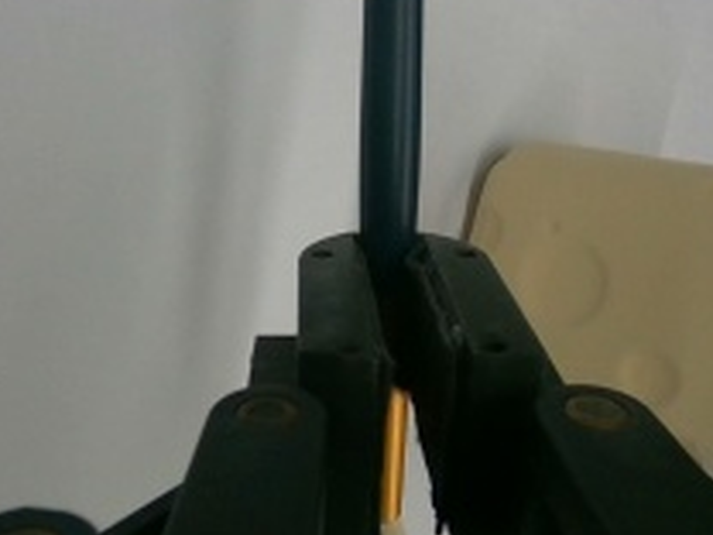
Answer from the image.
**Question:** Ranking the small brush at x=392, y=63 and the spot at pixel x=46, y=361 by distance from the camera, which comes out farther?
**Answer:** The spot at pixel x=46, y=361

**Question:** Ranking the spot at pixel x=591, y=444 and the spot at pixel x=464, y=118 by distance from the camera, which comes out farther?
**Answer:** The spot at pixel x=464, y=118

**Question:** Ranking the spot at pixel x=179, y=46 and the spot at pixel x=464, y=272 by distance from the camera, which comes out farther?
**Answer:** The spot at pixel x=179, y=46

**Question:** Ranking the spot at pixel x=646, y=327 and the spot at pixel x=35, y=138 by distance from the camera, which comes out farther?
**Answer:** The spot at pixel x=646, y=327

